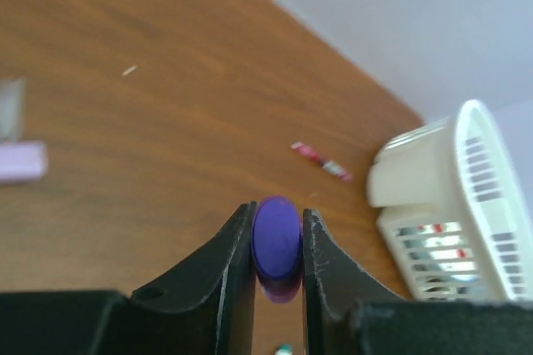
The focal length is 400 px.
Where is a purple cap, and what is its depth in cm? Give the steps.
Position in the image: (277, 246)
Edges: (277, 196), (277, 302)
Span in pixels = 302 - 196 = 106 px
True span ≈ 3.3 cm
Distance from the camera = focal length * true span / span in pixels = 400 * 3.3 / 106 = 12.5 cm
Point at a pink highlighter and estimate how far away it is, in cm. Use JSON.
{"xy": [4, 158], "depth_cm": 24.0}
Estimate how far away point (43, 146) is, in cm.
27.4
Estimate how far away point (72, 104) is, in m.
0.298
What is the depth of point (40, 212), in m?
0.262
